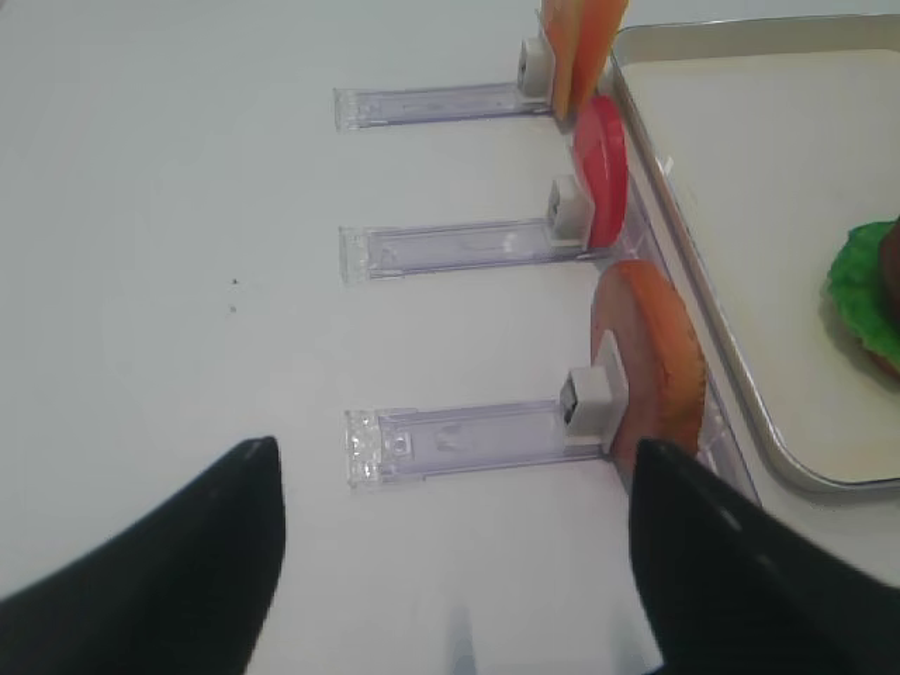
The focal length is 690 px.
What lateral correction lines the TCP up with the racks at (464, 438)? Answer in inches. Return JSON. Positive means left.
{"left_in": -0.3}
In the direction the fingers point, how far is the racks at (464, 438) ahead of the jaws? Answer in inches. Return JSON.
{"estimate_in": 7.6}
